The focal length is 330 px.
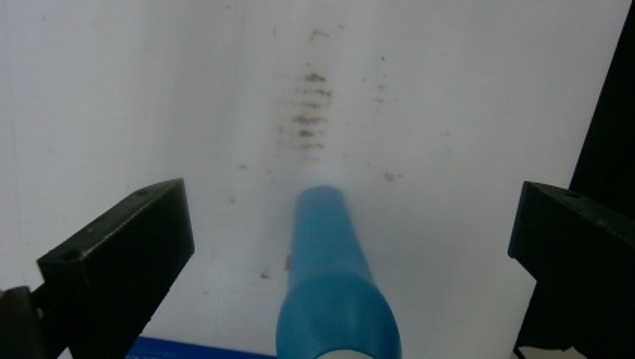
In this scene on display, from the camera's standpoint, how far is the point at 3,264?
0.292 m

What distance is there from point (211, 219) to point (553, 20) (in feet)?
1.067

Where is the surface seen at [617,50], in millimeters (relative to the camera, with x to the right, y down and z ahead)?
(243, -105, 263)

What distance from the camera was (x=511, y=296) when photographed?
1.014 feet

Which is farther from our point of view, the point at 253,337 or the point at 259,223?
the point at 253,337

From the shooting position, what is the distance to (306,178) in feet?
0.918

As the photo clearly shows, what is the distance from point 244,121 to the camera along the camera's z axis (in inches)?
10.57

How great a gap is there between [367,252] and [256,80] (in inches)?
6.98

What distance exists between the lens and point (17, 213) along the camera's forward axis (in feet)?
0.925

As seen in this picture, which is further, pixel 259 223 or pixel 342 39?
pixel 259 223

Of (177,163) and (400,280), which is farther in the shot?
(400,280)

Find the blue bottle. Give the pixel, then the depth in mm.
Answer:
(334, 292), 130 mm

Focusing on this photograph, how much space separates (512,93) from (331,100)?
0.151 meters

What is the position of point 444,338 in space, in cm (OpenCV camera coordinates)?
(12.4, 15.7, 31.8)

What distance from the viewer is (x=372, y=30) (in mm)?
256

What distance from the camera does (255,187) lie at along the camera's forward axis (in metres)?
0.280

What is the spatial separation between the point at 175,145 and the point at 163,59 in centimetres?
6.9

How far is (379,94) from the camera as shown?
0.266 metres
